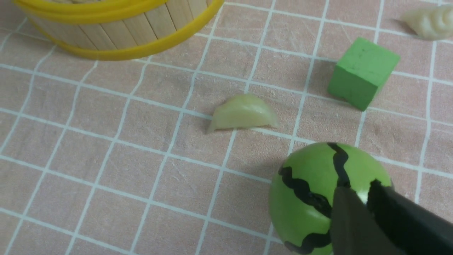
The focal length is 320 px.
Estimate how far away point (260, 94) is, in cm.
27.7
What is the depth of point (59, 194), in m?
0.26
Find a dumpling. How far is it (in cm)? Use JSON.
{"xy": [428, 20], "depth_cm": 26.8}
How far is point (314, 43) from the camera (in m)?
0.29
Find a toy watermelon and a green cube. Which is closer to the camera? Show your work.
Toy watermelon: at (327, 165), depth ≈ 18.0 cm
Green cube: at (365, 66), depth ≈ 23.7 cm
Comparison: 18.0 < 23.7
Closer to the camera: toy watermelon
